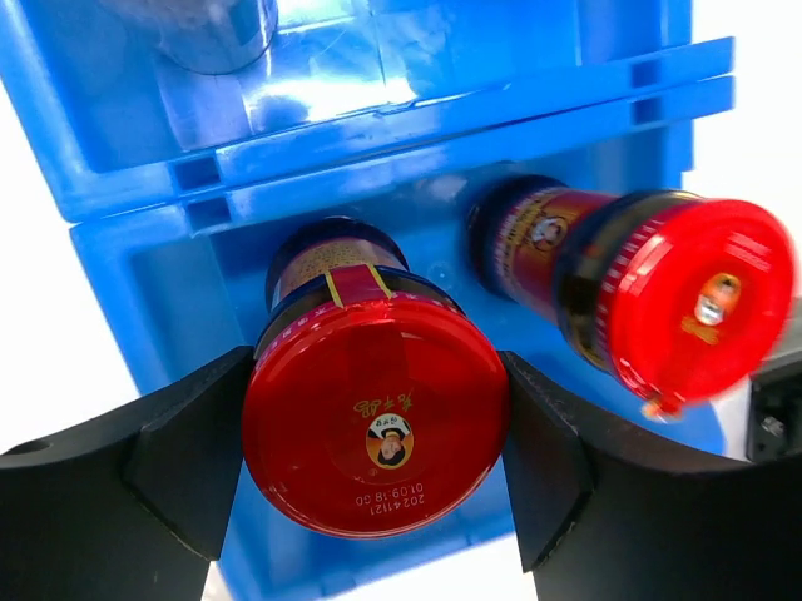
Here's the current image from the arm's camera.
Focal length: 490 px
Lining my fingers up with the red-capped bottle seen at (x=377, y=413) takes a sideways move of 0.1 inches right.
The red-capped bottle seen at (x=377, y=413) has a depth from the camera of 4.3 inches.
